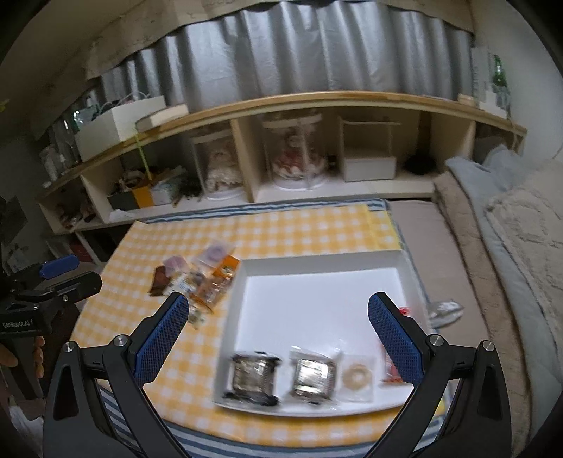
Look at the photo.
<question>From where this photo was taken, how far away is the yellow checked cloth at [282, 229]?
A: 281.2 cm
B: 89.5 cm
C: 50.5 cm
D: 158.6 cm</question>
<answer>C: 50.5 cm</answer>
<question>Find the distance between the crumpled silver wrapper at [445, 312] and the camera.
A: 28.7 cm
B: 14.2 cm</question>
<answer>A: 28.7 cm</answer>
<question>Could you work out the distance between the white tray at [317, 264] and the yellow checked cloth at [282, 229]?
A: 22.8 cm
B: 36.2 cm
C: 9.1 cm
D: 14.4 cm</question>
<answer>D: 14.4 cm</answer>
